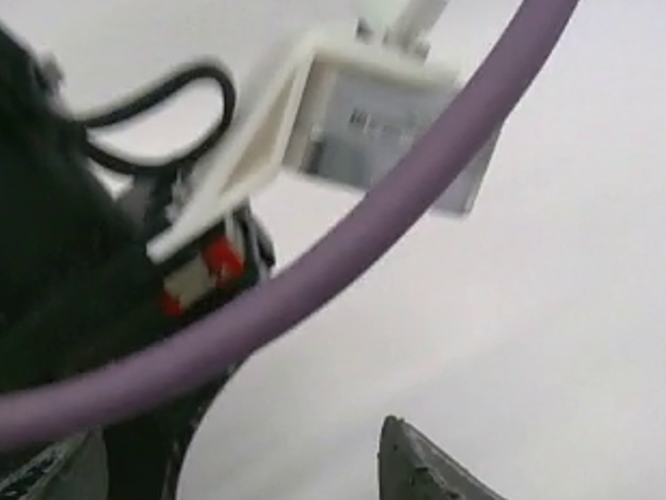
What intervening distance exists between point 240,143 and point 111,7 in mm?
449

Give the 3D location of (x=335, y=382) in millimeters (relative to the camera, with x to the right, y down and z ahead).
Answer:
(1, 53, 336)

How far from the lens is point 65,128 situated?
0.19 meters

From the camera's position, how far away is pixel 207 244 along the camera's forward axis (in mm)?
167

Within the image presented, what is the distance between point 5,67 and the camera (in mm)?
175

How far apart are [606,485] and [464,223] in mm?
155

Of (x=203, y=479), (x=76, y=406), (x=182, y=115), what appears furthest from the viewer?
(x=182, y=115)

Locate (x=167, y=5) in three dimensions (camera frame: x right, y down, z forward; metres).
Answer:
(-0.113, -0.165, 0.581)

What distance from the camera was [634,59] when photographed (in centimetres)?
57.4

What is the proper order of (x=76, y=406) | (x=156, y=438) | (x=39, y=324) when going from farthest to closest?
(x=156, y=438), (x=39, y=324), (x=76, y=406)

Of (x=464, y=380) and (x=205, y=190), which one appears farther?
(x=464, y=380)

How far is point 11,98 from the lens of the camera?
17.5cm

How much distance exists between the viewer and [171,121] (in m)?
0.47

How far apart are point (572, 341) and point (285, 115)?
0.788ft

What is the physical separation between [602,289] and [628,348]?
36mm

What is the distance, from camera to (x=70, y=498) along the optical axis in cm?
11.1

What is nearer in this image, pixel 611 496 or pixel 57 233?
pixel 57 233

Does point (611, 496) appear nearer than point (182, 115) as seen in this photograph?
Yes

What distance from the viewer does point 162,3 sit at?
58.0 cm

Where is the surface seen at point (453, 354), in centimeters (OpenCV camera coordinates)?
(5.0, 4.4, 35.4)

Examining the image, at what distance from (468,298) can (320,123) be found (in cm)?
22.6

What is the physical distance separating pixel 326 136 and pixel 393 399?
18.3 cm

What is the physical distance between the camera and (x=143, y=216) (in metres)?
0.18
